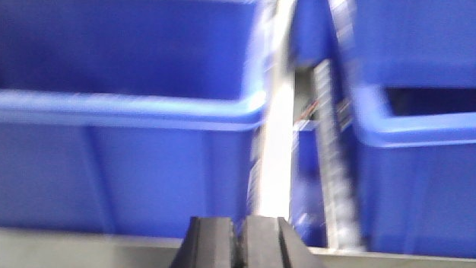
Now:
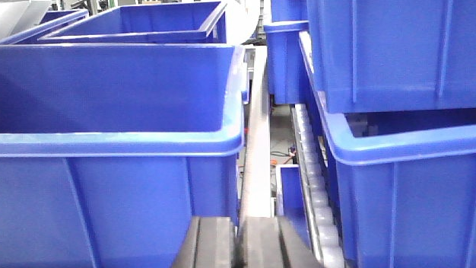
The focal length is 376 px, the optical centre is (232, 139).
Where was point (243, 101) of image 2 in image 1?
[265, 68]
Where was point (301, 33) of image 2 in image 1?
out of view
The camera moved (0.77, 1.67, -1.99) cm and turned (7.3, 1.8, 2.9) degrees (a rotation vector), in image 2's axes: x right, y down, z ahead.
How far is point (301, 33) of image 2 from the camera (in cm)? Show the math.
Match in image 1: out of view, so can't triangulate
Estimated depth ≈ 72.2 cm
